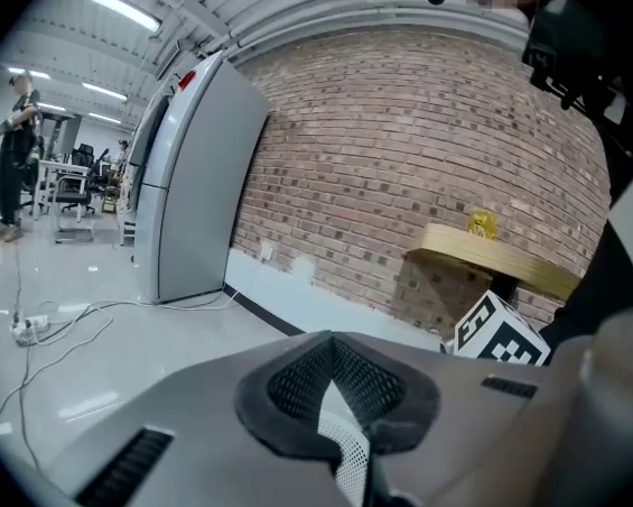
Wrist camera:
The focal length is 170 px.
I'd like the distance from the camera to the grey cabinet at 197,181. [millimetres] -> About 834 millimetres.
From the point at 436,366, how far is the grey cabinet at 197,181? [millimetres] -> That's roughly 1170 millimetres.
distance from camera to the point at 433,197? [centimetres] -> Around 67.9 centimetres.
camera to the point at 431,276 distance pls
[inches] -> About 27.3 inches.
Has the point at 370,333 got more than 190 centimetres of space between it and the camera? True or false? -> False.
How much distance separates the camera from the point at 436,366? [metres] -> 0.059 metres from the camera.
